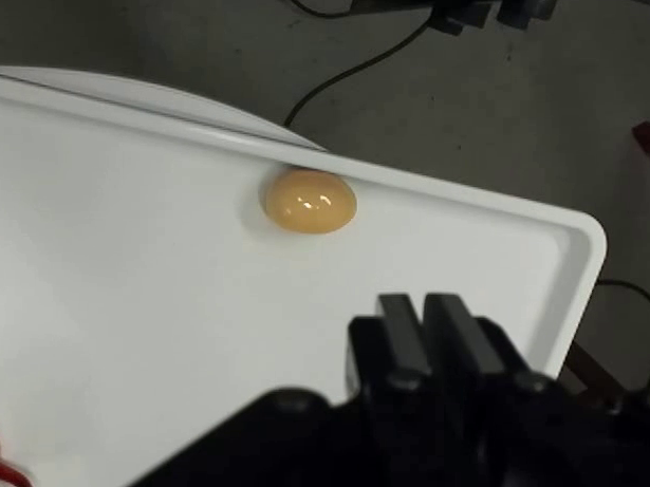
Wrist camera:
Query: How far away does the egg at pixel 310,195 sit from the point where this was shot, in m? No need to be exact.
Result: 0.54 metres
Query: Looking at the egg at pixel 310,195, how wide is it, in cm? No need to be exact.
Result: 4 centimetres
